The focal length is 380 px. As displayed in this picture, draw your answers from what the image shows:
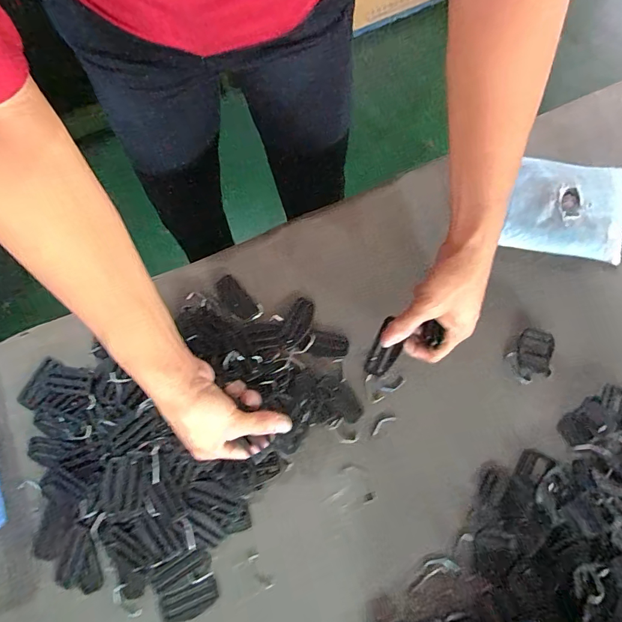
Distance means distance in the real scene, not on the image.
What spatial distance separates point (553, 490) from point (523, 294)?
0.688 feet

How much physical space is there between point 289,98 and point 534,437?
0.499 metres

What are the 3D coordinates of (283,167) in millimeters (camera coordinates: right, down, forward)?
(-41, -214, 574)

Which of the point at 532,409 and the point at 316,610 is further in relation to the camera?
the point at 532,409

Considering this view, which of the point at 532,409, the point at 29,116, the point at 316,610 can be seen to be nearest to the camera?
the point at 29,116

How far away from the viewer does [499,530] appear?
384mm

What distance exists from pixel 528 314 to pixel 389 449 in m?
0.220

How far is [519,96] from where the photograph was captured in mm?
264

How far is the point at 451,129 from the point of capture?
0.304m

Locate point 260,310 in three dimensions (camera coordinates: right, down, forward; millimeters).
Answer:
(-59, -1, 447)

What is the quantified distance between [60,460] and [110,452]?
0.192 ft

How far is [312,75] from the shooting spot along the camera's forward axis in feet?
1.557

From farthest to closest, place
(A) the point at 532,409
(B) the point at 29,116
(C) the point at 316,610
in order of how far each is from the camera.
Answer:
(A) the point at 532,409
(C) the point at 316,610
(B) the point at 29,116

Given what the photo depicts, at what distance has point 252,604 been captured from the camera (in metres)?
0.379

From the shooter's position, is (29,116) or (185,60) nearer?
(29,116)

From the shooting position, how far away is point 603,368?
0.425 meters

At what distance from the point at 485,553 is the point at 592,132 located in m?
0.534

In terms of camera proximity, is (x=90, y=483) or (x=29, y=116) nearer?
(x=29, y=116)

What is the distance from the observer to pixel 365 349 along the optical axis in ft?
1.410

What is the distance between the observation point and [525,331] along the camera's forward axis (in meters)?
0.432

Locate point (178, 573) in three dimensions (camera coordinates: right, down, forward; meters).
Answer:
(-0.132, 0.261, 0.383)

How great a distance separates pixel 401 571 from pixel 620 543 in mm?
207

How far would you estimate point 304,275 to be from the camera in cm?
45.6
